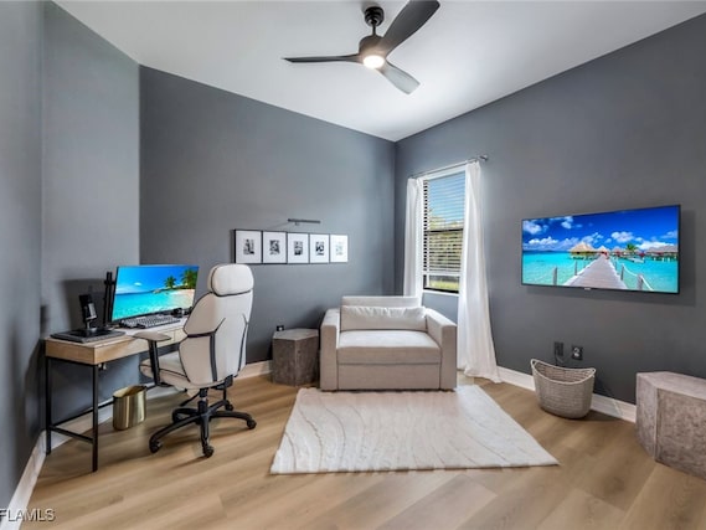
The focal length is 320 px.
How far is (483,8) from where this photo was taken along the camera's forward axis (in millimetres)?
2064

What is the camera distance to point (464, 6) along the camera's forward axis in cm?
205

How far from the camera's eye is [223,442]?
2.19m

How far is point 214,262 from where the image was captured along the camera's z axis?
3235 mm

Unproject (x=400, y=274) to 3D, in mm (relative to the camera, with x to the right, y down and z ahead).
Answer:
(673, 140, 4566)

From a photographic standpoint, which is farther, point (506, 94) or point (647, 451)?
point (506, 94)

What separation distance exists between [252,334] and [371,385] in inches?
54.0

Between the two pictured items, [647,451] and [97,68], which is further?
[97,68]

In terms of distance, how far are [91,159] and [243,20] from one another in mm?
1465

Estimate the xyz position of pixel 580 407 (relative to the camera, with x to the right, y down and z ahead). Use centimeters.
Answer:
(171, 107, 237)

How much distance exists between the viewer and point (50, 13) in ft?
7.13

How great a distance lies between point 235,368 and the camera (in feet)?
7.45

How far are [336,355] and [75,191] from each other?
2285 mm

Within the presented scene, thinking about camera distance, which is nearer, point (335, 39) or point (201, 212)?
point (335, 39)

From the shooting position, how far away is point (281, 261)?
3634 mm

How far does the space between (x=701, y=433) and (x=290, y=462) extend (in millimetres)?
2315

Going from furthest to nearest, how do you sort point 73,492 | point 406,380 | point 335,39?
point 406,380 > point 335,39 > point 73,492

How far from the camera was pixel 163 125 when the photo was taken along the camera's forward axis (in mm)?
2932

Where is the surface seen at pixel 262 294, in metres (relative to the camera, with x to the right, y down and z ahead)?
(-0.96, 0.32, 3.52)

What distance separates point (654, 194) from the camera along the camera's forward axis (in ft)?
7.44

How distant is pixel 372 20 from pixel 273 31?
0.75 metres

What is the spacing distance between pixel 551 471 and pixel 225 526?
5.72 feet

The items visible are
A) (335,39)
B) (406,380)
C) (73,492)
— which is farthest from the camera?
(406,380)
